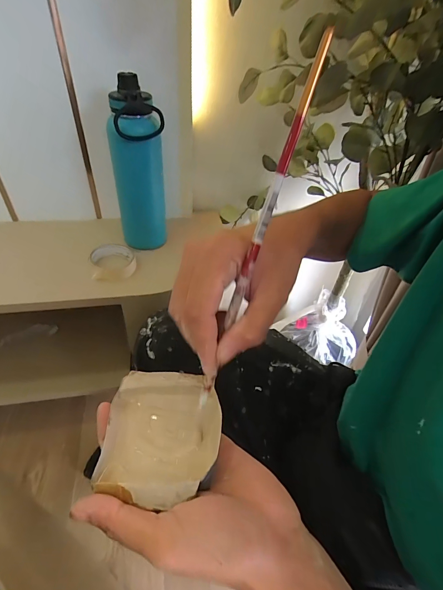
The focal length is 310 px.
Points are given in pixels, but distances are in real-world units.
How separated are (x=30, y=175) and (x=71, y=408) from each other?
2.012 feet

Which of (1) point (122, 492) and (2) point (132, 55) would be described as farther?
(2) point (132, 55)

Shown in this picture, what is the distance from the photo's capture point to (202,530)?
179 millimetres

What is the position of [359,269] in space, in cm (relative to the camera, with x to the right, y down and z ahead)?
(16.7, -3.1, 37.6)

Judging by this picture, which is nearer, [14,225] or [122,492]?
[122,492]

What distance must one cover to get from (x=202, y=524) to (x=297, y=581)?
66 millimetres

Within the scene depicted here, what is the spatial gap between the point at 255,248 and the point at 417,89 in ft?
1.557

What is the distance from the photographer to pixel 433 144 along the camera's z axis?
1.604 feet

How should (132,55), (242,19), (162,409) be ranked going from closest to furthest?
(162,409) < (242,19) < (132,55)

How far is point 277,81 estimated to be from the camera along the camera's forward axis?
1.726 feet

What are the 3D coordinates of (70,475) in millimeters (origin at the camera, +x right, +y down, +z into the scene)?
(-383, 458, 785)

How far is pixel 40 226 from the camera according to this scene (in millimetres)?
714

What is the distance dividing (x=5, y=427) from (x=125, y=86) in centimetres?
85.7

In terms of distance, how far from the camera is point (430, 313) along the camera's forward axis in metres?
0.270

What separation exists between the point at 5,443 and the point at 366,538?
85.7cm

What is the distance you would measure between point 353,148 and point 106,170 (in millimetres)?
477

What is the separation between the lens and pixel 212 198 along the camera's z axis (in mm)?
836

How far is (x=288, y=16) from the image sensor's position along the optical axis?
46.7cm

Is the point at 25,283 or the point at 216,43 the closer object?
the point at 216,43

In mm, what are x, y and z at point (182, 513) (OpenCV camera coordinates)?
(-24, 133, 187)

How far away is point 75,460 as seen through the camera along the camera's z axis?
811 millimetres

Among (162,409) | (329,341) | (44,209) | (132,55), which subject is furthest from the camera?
(329,341)

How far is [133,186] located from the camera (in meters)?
0.578
